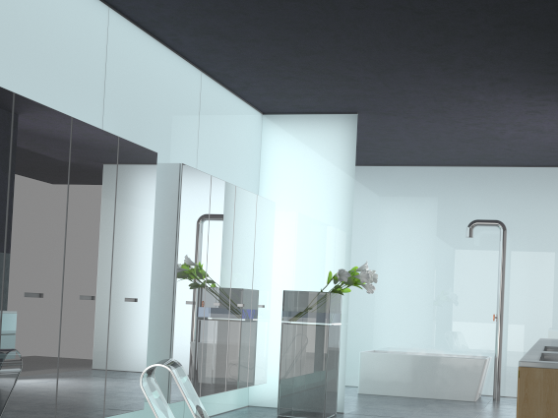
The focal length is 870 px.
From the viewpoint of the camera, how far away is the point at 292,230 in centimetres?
1118

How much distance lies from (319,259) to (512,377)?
4736 mm

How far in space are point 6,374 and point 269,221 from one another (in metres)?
5.24

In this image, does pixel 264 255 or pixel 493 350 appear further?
pixel 493 350

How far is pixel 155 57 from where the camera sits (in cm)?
856

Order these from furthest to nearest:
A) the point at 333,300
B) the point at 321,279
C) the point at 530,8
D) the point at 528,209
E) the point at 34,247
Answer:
the point at 528,209
the point at 321,279
the point at 333,300
the point at 530,8
the point at 34,247

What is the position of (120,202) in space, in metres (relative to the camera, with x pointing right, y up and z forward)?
(-1.25, 0.05, 7.09)

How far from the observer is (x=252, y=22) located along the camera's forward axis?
25.9 feet

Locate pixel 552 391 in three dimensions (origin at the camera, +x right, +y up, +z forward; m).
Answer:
(1.27, -0.85, 3.92)

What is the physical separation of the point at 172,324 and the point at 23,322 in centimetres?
233

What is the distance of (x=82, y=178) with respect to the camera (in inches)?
258

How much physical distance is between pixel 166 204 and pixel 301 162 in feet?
11.1

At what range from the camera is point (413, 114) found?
1101 cm

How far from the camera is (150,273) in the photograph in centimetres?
758

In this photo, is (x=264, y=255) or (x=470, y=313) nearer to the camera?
(x=264, y=255)

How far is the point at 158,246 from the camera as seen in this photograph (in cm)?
818

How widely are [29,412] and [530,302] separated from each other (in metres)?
9.79

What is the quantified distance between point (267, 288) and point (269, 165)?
1744 mm

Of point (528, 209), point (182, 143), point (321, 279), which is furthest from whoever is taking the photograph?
point (528, 209)

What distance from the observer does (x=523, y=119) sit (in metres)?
10.9

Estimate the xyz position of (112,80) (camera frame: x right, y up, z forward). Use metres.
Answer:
(-1.42, 1.10, 7.79)

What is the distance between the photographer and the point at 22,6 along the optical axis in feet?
21.5
